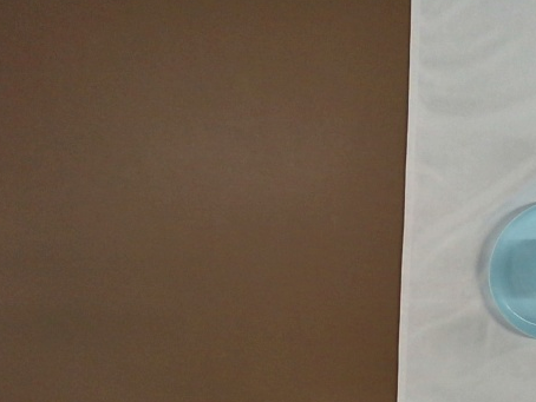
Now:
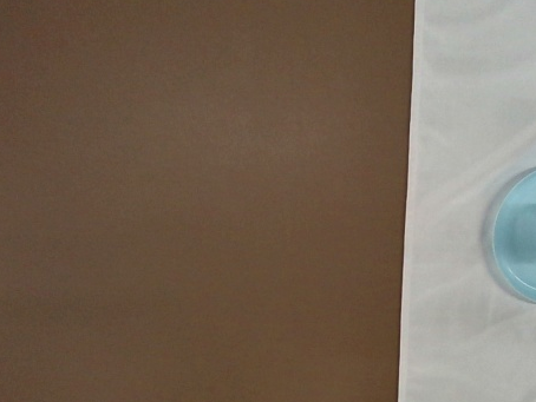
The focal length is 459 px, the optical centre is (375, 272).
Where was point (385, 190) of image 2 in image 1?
[382, 226]
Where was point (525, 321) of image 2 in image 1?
[523, 355]
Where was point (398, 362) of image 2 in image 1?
[396, 397]
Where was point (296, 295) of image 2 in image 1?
[295, 330]
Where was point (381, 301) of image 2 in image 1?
[379, 335]
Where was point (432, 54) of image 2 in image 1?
[427, 96]
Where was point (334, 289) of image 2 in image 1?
[332, 324]
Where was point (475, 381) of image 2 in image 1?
out of view
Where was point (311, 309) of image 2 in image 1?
[309, 344]
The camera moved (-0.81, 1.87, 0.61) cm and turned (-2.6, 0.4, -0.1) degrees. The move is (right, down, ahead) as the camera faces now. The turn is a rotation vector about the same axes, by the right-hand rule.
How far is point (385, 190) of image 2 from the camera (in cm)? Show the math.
Same point in image 1: (382, 226)
Lens distortion: small
With the camera's turn undone = (382, 226) rotated by (2.6, -0.4, 0.1) degrees = (379, 205)
Parallax in y = 205 - 190 = 15 px
Pixels from centre = 205 - 272 = -67 px
Depth = (focal length × move down - pixels from centre × move ahead) / parallax = (459 × 1.87 - (-67) × 0.61) / 15 = (858.33 - (-40.87)) / 15 = 899.2 / 15 = 59.9 cm
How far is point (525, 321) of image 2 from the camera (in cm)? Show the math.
Same point in image 1: (523, 355)
Lens distortion: small
With the camera's turn undone = (523, 355) rotated by (2.6, -0.4, 0.1) degrees = (518, 334)
Parallax in y = 334 - 321 = 13 px
Pixels from centre = 334 - 272 = 62 px
Depth = (focal length × move down - pixels from centre × move ahead) / parallax = (459 × 1.87 - 62 × 0.61) / 13 = (858.33 - 37.82) / 13 = 820.51 / 13 = 63.1 cm
